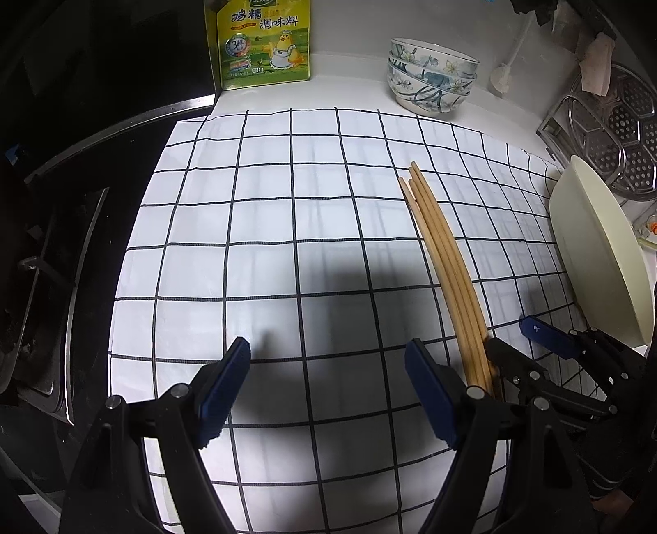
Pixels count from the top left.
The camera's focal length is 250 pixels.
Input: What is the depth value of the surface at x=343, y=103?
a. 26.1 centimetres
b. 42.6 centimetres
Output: a
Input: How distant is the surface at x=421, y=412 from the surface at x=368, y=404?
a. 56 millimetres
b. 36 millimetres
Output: b
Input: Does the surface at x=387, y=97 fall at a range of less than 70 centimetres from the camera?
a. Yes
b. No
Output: a
